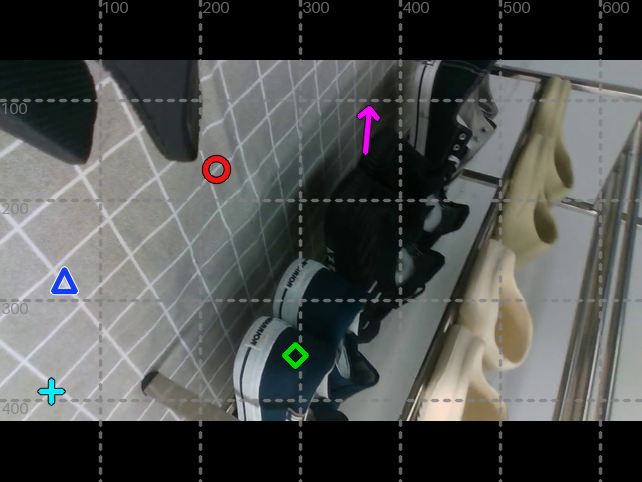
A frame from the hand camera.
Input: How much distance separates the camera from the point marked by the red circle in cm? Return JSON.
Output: {"result_cm": 40.5}
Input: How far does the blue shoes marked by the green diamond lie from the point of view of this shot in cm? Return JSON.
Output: {"result_cm": 37.2}
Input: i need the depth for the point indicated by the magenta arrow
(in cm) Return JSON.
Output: {"result_cm": 70.1}
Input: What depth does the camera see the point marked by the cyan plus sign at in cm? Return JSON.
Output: {"result_cm": 31.7}
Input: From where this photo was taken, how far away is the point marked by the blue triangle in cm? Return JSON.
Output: {"result_cm": 29.7}
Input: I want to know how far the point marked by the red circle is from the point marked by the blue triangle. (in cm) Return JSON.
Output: {"result_cm": 15.8}
